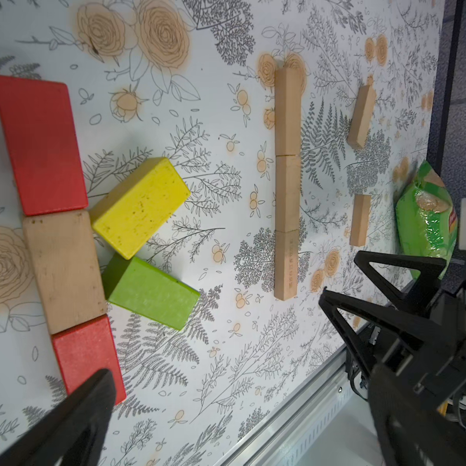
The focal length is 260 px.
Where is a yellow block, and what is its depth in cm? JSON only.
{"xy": [141, 202], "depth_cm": 15.9}
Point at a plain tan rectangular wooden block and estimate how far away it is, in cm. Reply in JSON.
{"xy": [59, 237], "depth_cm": 13.4}
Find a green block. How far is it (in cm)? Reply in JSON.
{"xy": [139, 287], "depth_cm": 16.5}
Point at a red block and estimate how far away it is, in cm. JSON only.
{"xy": [33, 102], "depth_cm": 12.1}
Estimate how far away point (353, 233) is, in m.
0.406
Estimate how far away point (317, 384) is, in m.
0.409
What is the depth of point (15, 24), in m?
0.133
